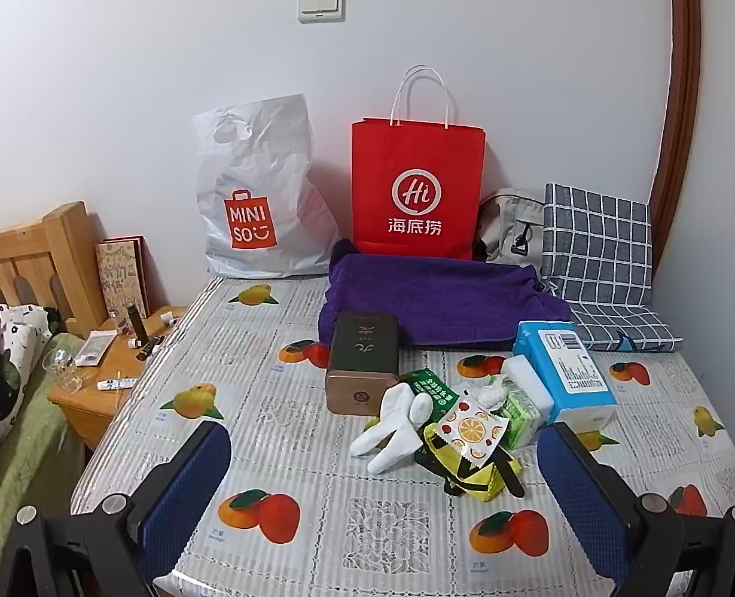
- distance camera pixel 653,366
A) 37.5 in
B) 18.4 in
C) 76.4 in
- B
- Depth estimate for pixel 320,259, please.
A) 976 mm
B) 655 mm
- B
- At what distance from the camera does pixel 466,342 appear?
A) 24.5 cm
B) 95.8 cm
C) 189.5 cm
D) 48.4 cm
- D
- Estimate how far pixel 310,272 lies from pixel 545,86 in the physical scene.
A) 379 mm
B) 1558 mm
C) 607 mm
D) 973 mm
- C
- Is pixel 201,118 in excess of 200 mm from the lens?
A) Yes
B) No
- A
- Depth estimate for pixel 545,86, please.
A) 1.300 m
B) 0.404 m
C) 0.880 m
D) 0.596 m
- D
